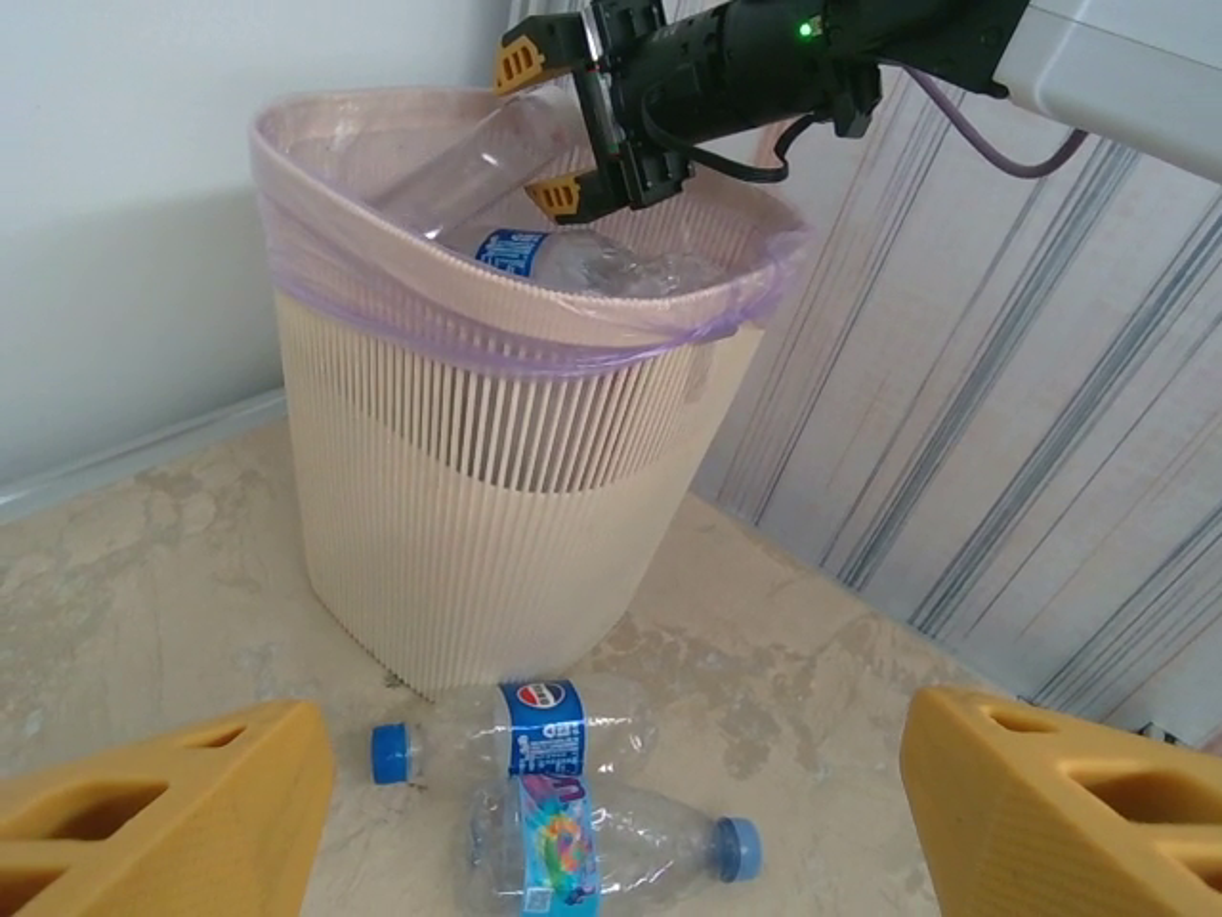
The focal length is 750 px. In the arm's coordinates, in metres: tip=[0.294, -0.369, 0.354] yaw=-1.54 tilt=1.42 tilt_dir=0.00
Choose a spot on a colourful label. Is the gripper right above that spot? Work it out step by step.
Colourful label: pixel (558, 807)
Spot straight below the gripper: below the picture
Offset right in the picture: about 0.042 m
Offset up in the picture: about 0.151 m
Picture right, in the arm's axes = (cos(yaw), sin(yaw)) = (cos(-1.54), sin(-1.54)) = (0.031, -1.000)
Picture up, in the arm's axes = (-sin(yaw), cos(yaw)) = (1.000, 0.031)
Move = offset right * picture right + offset up * picture up = 0.042 * (0.031, -1.000) + 0.151 * (1.000, 0.031) = (0.152, -0.037) m
Target = tip + move = (0.294, -0.369) + (0.152, -0.037) = (0.446, -0.406) m
Distance to move = sqrt(0.152^2 + (-0.037)^2) = 0.156 m
Lined up (within 0.02 m)? 0.156 >= 0.02, so no
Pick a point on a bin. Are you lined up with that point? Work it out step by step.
Bin: pixel (503, 434)
Spot straight below the gripper: below the picture
Offset right in the picture: about -0.023 m
Offset up in the picture: about 0.208 m
Picture right, in the arm's axes = (cos(yaw), sin(yaw)) = (cos(-1.54), sin(-1.54)) = (0.031, -1.000)
Picture up, in the arm's axes = (-sin(yaw), cos(yaw)) = (1.000, 0.031)
Move = offset right * picture right + offset up * picture up = -0.023 * (0.031, -1.000) + 0.208 * (1.000, 0.031) = (0.207, 0.029) m
Target = tip + move = (0.294, -0.369) + (0.207, 0.029) = (0.501, -0.340) m
Distance to move = sqrt(0.207^2 + 0.029^2) = 0.209 m
Lined up (within 0.02 m)? 0.209 >= 0.02, so no
